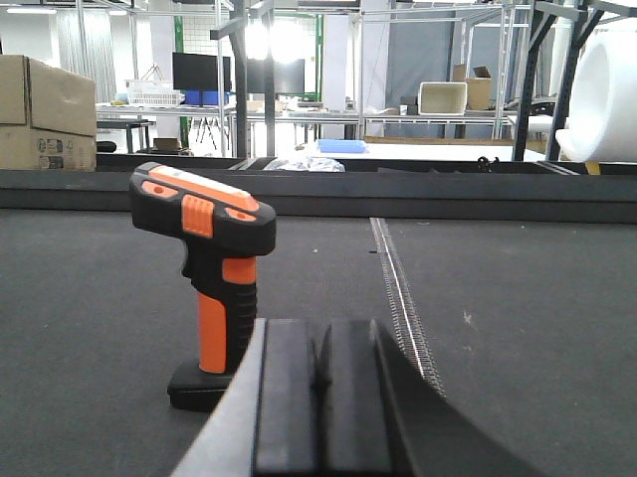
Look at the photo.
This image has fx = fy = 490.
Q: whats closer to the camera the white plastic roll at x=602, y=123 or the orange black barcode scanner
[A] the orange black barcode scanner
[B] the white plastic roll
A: [A]
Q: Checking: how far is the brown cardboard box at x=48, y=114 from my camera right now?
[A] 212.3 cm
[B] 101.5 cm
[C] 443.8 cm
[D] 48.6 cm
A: [B]
